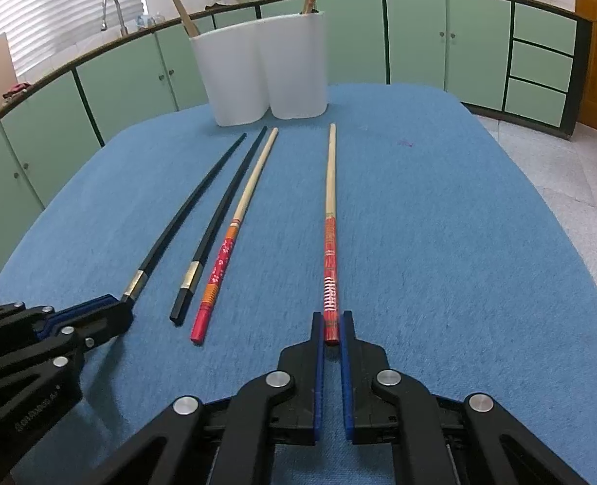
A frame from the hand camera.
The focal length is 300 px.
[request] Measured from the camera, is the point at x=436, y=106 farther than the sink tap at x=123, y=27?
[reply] no
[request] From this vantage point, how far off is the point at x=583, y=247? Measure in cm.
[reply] 66.4 cm
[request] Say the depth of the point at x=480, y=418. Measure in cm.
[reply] 5.3 cm
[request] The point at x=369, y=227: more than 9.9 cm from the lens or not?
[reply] yes
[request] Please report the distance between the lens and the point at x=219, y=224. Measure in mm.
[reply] 209 mm
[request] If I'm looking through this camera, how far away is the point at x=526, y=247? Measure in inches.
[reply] 5.7 in
